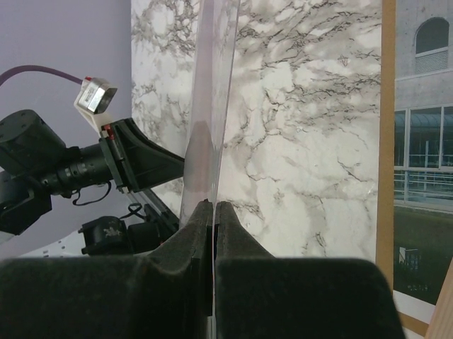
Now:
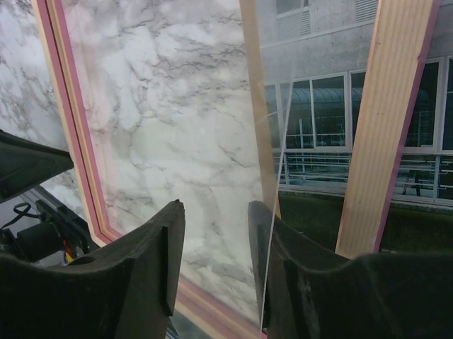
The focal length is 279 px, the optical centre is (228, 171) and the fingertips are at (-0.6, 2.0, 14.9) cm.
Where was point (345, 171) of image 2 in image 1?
out of view
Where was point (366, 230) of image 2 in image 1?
out of view
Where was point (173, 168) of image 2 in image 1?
[287, 180]
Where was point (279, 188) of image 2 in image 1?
[395, 203]
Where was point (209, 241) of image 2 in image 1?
[310, 252]
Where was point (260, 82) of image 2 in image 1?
[391, 107]
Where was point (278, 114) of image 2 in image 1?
[405, 136]
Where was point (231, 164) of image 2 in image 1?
[347, 178]
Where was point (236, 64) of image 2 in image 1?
[368, 91]
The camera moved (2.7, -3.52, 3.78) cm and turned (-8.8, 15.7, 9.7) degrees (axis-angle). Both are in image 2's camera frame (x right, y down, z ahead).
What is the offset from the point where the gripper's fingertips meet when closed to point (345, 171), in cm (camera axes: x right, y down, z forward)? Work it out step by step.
Match in image 1: out of view, so can't triangulate
Depth by eye ≈ 14.5 cm
Right of the camera = (x - centre x) · depth / focal length = (345 - 228) · 14.5 / 279 = 6.1 cm
Down from the camera = (y - centre y) · depth / focal length = (171 - 171) · 14.5 / 279 = 0.0 cm
Offset = (right, down, depth) - fingertips = (6.1, 0.0, 14.5) - (-0.6, 2.0, 14.9) = (6.7, -2.0, -0.4) cm
Between the fingers? no
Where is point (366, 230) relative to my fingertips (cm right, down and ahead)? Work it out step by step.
Match in image 1: out of view, so can't triangulate
Depth by eye ≈ 12.9 cm
Right of the camera = (x - centre x) · depth / focal length = (366 - 228) · 12.9 / 279 = 6.4 cm
Down from the camera = (y - centre y) · depth / focal length = (230 - 171) · 12.9 / 279 = 2.7 cm
Offset = (right, down, depth) - fingertips = (6.4, 2.7, 12.9) - (-0.6, 2.0, 14.9) = (7.0, 0.7, -2.0) cm
Between the fingers? no
